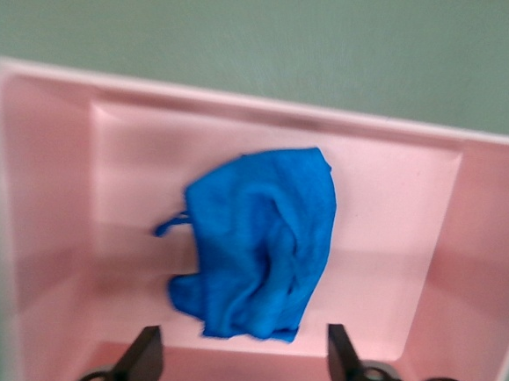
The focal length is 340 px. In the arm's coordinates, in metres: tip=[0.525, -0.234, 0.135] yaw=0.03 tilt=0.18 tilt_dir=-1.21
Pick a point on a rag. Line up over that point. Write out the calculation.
Rag: pixel (259, 242)
Spot straight below the gripper: (243, 250)
Gap right in the picture ≈ 0.013 m
Gap up in the picture ≈ 0.006 m
Picture right, in the arm's axes = (cos(yaw), sin(yaw)) = (cos(0.03), sin(0.03)) = (1.000, 0.030)
Picture up, in the arm's axes = (-sin(yaw), cos(yaw)) = (-0.030, 1.000)
Move = gap right * picture right + gap up * picture up = 0.013 * (1.000, 0.030) + 0.006 * (-0.030, 1.000) = (0.013, 0.006) m
Goal = tip + move = (0.525, -0.234) + (0.013, 0.006) = (0.538, -0.228) m
Length of the move = sqrt(0.013^2 + 0.006^2) = 0.014 m
Lined up to begin with (within 0.02 m)? 0.014 < 0.02, so yes
